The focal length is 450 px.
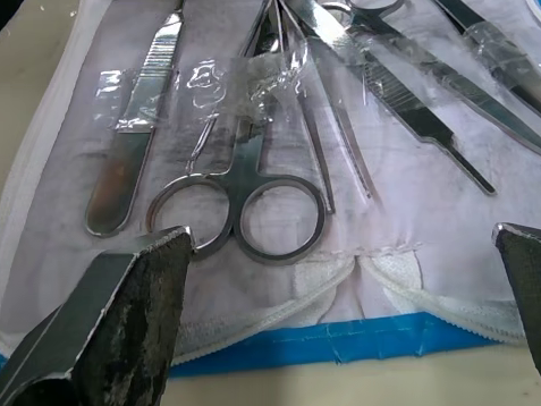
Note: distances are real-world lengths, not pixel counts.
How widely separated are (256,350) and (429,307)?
4.0 cm

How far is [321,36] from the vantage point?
0.157 metres

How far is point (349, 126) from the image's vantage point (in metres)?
0.131

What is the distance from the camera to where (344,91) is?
14.0 cm

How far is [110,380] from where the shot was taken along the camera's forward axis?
63 mm

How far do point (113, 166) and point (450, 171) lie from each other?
0.310ft

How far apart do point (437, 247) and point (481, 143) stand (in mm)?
38

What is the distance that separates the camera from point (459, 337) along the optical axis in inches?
3.73

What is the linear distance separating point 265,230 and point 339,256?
0.066 ft

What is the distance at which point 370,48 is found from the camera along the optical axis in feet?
0.508

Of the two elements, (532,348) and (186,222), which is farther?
(186,222)

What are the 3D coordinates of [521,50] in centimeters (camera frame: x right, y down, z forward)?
(8.5, -5.2, 14.5)

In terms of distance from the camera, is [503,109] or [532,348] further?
[503,109]

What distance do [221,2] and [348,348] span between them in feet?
0.470

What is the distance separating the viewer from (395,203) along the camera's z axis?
0.113m

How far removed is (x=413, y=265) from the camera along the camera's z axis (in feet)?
0.339

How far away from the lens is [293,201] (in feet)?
0.388

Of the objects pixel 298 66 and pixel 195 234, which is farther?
pixel 298 66

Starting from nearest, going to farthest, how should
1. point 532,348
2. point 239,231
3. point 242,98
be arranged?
point 532,348 < point 239,231 < point 242,98

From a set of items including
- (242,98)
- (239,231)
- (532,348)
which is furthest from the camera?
(242,98)

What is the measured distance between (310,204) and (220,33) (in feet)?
0.282

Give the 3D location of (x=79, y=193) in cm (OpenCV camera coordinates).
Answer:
(-5.2, -0.3, 12.5)

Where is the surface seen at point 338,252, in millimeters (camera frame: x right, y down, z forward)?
(17, 12, 108)
